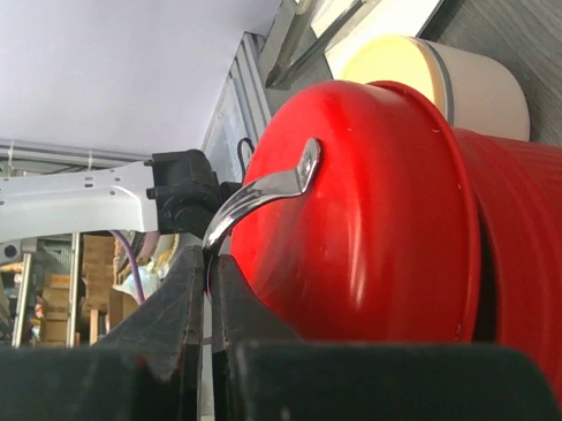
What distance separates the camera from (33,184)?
1.557 ft

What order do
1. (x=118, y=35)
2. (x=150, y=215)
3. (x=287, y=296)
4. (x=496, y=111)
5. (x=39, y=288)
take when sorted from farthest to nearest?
(x=39, y=288)
(x=118, y=35)
(x=150, y=215)
(x=496, y=111)
(x=287, y=296)

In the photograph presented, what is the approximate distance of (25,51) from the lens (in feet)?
2.27

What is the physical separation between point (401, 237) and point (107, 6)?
27.20 inches

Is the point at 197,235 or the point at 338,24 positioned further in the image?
the point at 197,235

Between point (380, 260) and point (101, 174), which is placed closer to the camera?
point (380, 260)

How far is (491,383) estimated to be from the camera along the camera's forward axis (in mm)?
35

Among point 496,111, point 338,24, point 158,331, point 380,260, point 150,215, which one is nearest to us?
point 158,331

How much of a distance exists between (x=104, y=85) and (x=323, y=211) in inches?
29.27

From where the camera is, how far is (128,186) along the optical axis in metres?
0.49

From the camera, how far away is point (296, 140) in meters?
0.14

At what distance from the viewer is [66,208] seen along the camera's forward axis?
0.47 metres

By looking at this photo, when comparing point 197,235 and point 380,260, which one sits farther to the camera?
point 197,235

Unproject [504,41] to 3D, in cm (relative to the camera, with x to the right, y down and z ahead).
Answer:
(13.4, -10.2, 31.6)

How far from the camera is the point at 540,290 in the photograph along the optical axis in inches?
4.67

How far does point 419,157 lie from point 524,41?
9.30 inches

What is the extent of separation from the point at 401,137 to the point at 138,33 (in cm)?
69.2

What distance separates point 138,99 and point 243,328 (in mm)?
786

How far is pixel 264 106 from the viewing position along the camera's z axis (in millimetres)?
662

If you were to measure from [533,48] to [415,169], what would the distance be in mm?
234

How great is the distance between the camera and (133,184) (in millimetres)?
495

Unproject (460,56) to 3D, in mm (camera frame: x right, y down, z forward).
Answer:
(97, -84, 284)

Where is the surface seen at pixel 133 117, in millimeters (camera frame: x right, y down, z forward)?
(-256, -160, 835)
